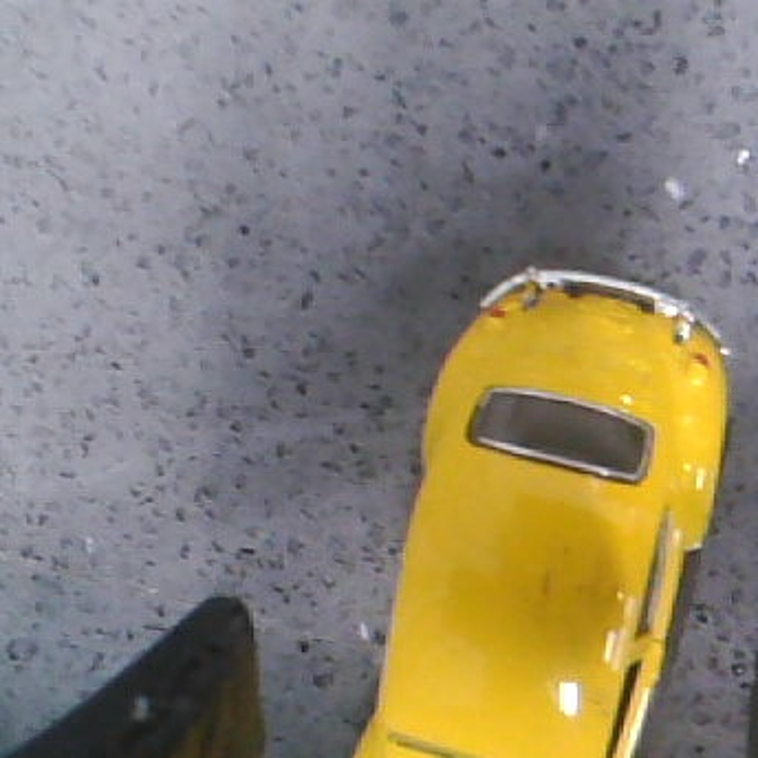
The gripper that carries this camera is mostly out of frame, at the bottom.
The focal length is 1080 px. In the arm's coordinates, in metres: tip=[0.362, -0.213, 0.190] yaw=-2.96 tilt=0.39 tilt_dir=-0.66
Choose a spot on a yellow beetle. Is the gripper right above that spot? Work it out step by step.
Yellow beetle: at (578, 404)
Spot straight below the gripper: (544, 650)
Gap right in the picture ≈ 0.003 m
Gap up in the picture ≈ 0.032 m
Picture right, in the arm's axes = (cos(yaw), sin(yaw)) = (cos(-2.96), sin(-2.96)) = (-0.984, -0.181)
Picture up, in the arm's axes = (-sin(yaw), cos(yaw)) = (0.181, -0.984)
Move = gap right × picture right + gap up × picture up = 0.003 × (-0.984, -0.181) + 0.032 × (0.181, -0.984) = (0.003, -0.032) m
New position = tip + move = (0.362, -0.213) + (0.003, -0.032) = (0.365, -0.245) m
Length of the move = √(0.003² + (-0.032)²) = 0.032 m
Lined up (within 0.02 m)? 0.032 ≥ 0.02, so no
